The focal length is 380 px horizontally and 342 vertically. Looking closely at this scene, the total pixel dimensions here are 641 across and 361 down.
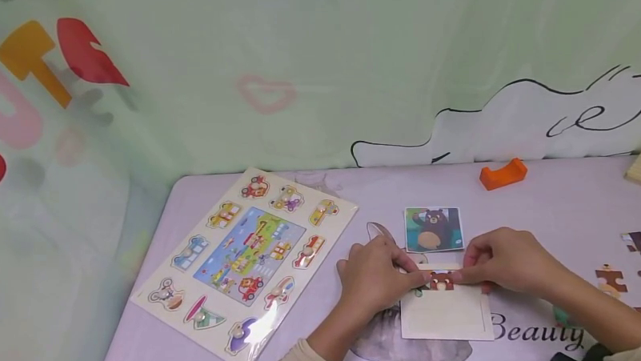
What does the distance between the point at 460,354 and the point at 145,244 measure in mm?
497

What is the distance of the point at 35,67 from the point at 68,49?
0.050 meters

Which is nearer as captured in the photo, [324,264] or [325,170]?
[324,264]

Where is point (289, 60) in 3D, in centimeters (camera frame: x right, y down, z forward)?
(-3.6, -15.4, 45.7)

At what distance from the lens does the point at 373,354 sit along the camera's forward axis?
45.6 centimetres

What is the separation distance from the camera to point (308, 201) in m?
0.616

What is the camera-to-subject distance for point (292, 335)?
1.609ft

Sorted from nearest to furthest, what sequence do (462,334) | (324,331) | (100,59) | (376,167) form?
(324,331) < (462,334) < (100,59) < (376,167)

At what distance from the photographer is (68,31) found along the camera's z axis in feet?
1.543

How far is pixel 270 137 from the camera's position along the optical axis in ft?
2.037

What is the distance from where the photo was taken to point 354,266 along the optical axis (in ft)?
1.537

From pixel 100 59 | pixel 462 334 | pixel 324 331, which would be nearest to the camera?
pixel 324 331

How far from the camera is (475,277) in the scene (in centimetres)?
45.2

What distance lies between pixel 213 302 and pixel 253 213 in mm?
162

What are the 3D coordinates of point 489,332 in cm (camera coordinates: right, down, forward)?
(20.4, 20.2, 44.1)

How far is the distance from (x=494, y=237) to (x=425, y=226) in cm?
12.2

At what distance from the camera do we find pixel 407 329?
1.515ft

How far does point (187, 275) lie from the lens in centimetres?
57.3

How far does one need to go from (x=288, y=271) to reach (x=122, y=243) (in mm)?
251

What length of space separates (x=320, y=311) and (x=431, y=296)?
5.88 inches

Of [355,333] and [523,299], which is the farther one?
[523,299]

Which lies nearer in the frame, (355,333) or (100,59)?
(355,333)

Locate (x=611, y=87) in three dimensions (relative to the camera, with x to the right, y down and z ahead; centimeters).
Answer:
(34.8, -12.3, 44.4)
